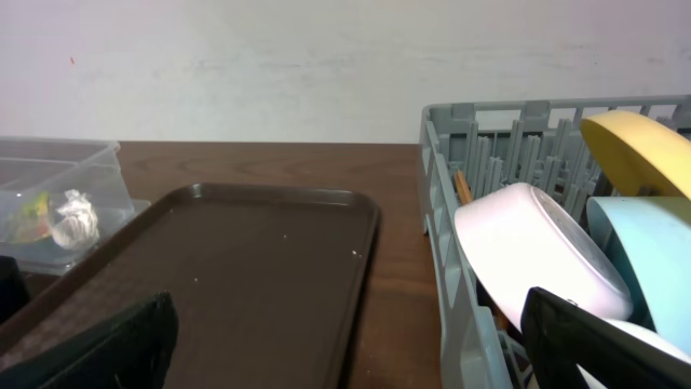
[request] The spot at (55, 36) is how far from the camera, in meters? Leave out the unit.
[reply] 0.642
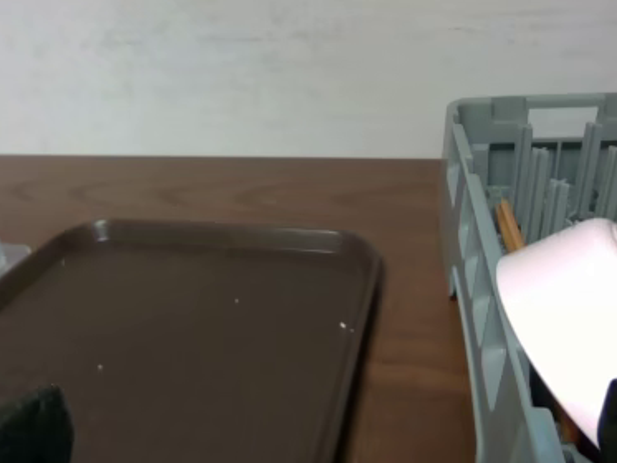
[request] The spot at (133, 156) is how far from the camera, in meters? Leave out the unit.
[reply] 0.691
